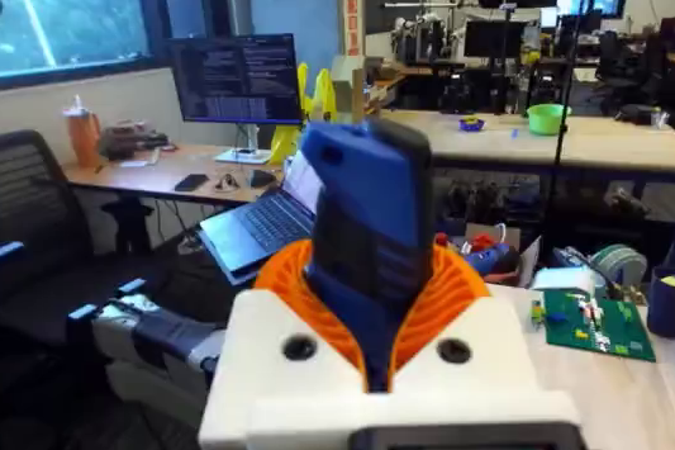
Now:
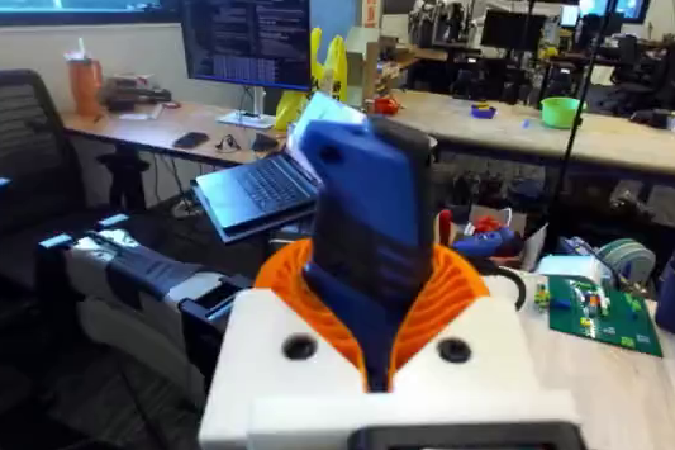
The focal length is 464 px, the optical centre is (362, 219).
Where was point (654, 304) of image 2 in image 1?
[645, 311]
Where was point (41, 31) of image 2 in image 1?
[38, 90]
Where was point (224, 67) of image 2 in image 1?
[217, 108]
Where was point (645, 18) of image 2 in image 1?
[623, 12]
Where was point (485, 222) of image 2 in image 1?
[481, 240]
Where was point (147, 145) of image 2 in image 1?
[149, 191]
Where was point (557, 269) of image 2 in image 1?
[552, 282]
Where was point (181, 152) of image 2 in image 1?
[183, 196]
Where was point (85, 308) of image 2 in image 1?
[113, 370]
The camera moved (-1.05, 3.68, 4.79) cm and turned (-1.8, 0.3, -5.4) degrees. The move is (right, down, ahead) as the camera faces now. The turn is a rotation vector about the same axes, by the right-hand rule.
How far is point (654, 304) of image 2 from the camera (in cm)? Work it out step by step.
Match in image 1: (645, 311)
Lens distortion: small
With the camera's turn undone = (645, 311) rotated by (1.8, -0.3, 5.4) degrees = (631, 321)
Shift in x = 631 - 654 = -23 px
Pixels from centre = 631 - 362 = 269 px
Depth = (focal length * move right - pixels from centre * move ahead) / shift = (464 * (-1.05) - 269 * 4.79) / (-23) = (-487.2 - 1288.51) / (-23) = -1775.71 / (-23) = 77.2 cm
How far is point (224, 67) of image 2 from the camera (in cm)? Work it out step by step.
Match in image 1: (217, 108)
Lens distortion: small
With the camera's turn undone = (217, 108) rotated by (1.8, -0.3, 5.4) degrees = (225, 79)
Shift in y = 79 - 67 = 12 px
Pixels from centre = 79 - 219 = -140 px
Depth = (focal length * move down - pixels from centre * move ahead) / shift = (464 * 3.68 - (-140) * 4.79) / 12 = (1707.52 - (-670.6)) / 12 = 2378.12 / 12 = 198.2 cm
